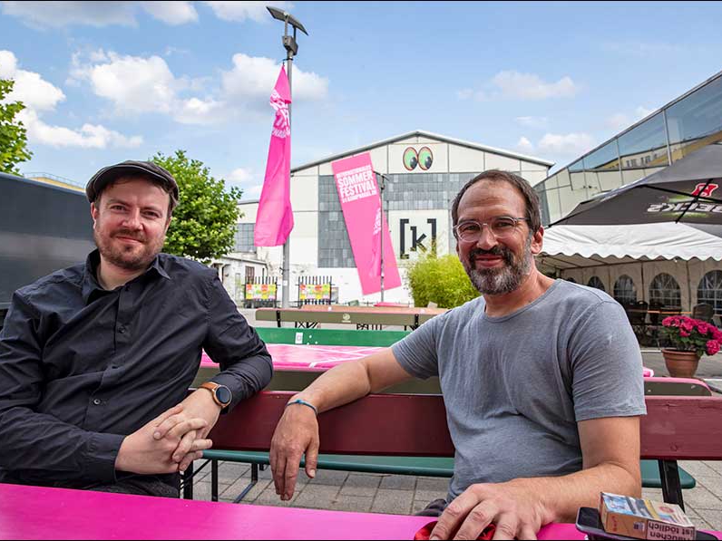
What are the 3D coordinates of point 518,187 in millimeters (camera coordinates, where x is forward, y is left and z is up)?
(1642, -489, 259)

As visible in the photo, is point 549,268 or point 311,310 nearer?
point 311,310

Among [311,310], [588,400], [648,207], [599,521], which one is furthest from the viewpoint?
[311,310]

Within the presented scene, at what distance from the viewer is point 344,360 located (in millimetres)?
3408

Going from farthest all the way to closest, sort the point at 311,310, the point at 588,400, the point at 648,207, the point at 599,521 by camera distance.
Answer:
the point at 311,310 > the point at 648,207 > the point at 588,400 > the point at 599,521

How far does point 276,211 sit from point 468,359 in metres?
6.23

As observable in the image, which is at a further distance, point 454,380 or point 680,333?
point 680,333

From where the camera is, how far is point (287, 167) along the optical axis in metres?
7.57

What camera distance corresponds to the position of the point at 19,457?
4.54 feet

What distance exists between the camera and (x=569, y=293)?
4.79 ft

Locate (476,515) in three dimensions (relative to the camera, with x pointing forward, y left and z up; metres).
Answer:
(0.97, -0.21, -0.45)

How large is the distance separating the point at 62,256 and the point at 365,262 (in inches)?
732

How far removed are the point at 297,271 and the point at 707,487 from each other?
36316mm

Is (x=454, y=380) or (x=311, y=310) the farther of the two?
(x=311, y=310)

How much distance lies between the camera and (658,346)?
10745 mm

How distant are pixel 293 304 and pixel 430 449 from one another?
3347 cm

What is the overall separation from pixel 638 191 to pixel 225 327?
4.75m

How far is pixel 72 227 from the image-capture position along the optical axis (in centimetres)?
1095

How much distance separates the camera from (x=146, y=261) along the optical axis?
1716 millimetres

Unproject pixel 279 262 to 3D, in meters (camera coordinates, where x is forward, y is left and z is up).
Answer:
(40.68, 6.27, 0.63)

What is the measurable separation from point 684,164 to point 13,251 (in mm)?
10158

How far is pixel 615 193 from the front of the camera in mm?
4805

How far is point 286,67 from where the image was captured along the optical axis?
882 centimetres
